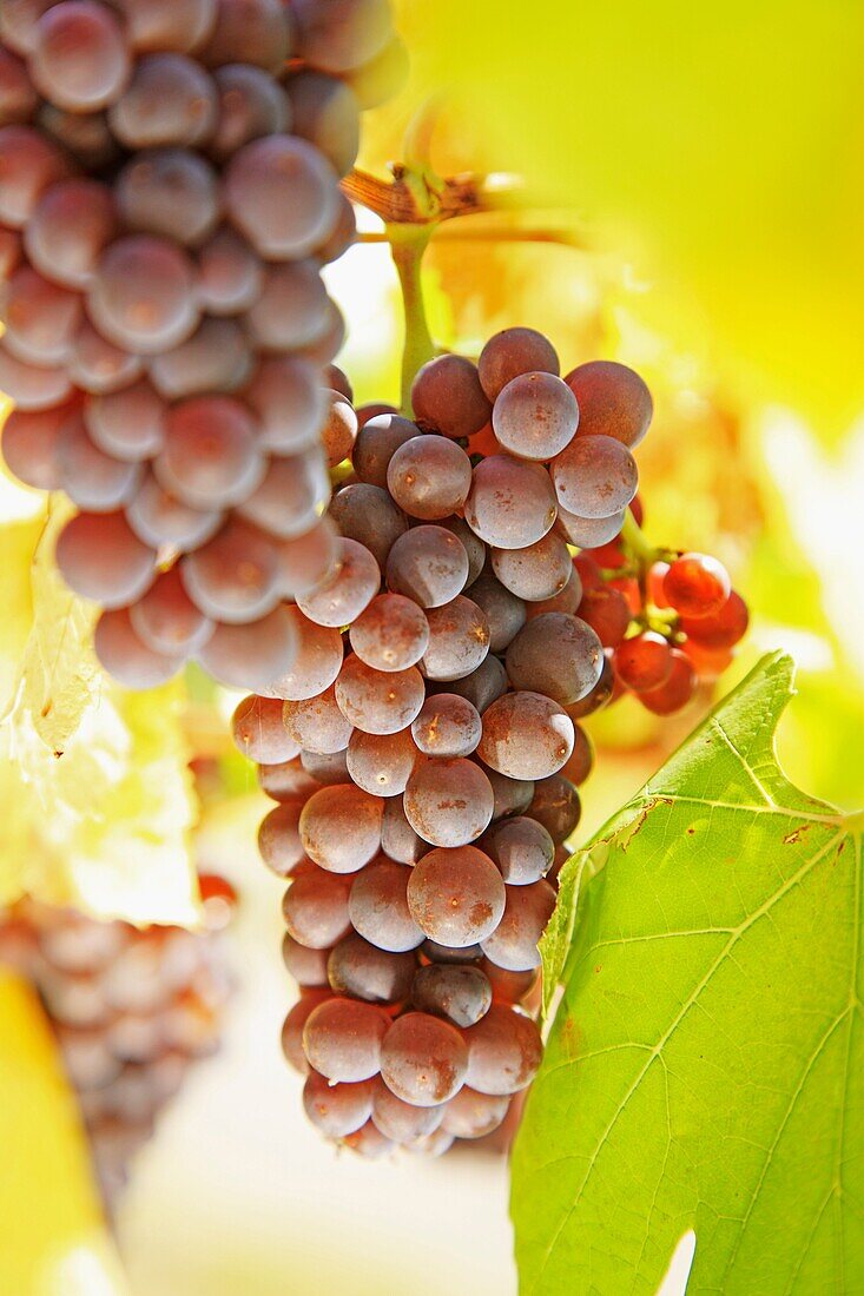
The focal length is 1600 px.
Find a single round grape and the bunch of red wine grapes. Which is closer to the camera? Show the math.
Single round grape: pixel (282, 196), depth ~ 19.3 cm
Bunch of red wine grapes: pixel (454, 731), depth ~ 24.8 cm
Depths: 19.3 < 24.8
Closer: single round grape
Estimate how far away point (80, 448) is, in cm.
20.1
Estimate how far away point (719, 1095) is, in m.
0.265
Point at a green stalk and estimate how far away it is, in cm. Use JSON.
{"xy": [413, 305], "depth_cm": 28.0}
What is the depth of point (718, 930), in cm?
26.6
